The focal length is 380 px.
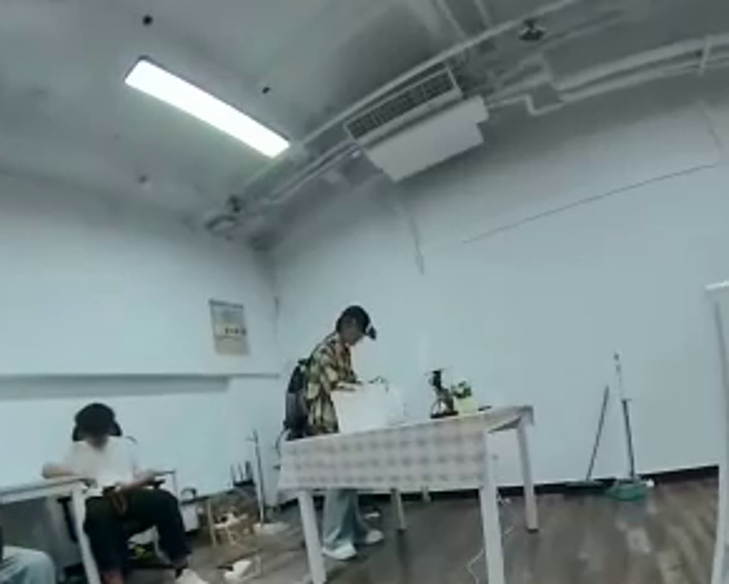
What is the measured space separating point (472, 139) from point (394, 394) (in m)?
2.339

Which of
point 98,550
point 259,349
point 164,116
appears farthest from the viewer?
point 259,349

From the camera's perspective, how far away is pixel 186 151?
318.8 cm

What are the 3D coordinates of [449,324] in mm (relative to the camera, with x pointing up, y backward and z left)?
(-265, -3273, -739)

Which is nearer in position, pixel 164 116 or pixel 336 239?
pixel 164 116

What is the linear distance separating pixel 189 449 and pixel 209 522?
2.219ft

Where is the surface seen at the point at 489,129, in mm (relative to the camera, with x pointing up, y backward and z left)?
(1498, -3433, -1122)

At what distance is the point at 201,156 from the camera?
330.1 cm

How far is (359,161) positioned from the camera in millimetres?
3896

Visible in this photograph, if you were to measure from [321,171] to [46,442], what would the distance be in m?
3.209

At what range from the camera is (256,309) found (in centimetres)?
406.8

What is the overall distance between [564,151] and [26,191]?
13.997ft

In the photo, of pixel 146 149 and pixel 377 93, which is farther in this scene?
pixel 146 149

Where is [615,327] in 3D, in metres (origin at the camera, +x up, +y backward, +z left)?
(-0.167, -2.593, -1.859)

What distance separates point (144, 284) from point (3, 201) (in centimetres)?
133.1

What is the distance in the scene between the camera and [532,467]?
264.6 cm

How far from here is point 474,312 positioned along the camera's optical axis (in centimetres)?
318.4

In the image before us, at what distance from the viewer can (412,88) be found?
277.0 centimetres

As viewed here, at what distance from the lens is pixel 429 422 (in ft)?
4.453

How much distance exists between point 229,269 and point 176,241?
25.31 inches

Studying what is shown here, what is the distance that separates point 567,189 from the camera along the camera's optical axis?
9.772 ft

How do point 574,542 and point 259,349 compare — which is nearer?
point 574,542

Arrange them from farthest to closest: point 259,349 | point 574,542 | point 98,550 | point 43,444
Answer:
point 259,349 → point 43,444 → point 574,542 → point 98,550
